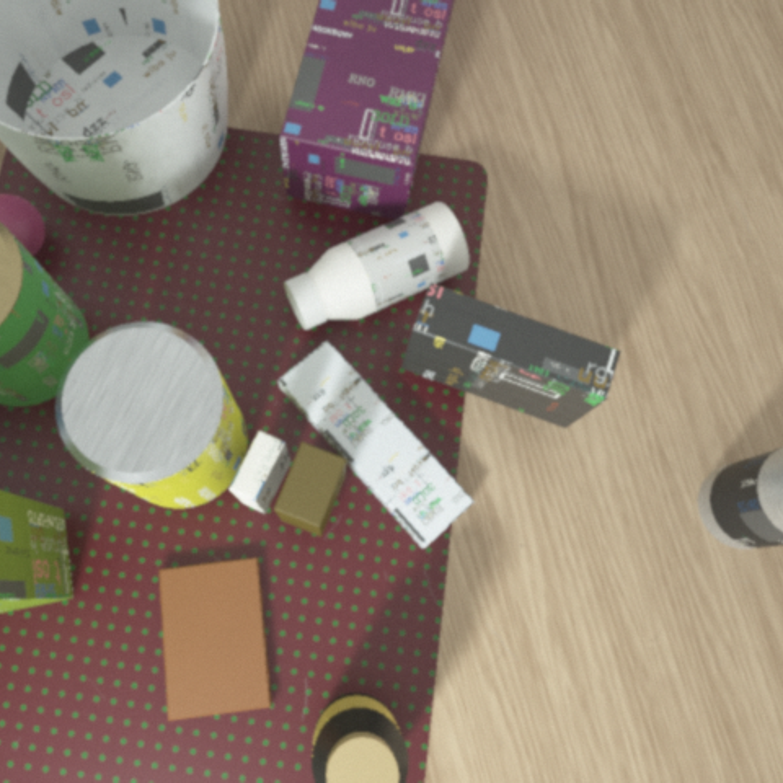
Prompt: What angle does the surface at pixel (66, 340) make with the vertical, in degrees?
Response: 0

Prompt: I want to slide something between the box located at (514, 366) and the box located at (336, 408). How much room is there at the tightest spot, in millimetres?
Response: 25

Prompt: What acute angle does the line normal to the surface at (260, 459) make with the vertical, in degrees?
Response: 0

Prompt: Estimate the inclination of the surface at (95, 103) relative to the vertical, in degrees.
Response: 90

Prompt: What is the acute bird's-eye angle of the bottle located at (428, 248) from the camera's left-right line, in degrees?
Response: 27

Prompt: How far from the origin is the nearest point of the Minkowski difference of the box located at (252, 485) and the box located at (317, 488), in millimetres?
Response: 8

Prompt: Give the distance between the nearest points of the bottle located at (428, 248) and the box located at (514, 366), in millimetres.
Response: 14

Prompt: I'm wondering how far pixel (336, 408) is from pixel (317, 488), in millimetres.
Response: 72

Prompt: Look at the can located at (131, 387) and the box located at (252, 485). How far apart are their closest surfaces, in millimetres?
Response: 10

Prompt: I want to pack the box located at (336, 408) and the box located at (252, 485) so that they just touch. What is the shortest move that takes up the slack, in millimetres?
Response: 24

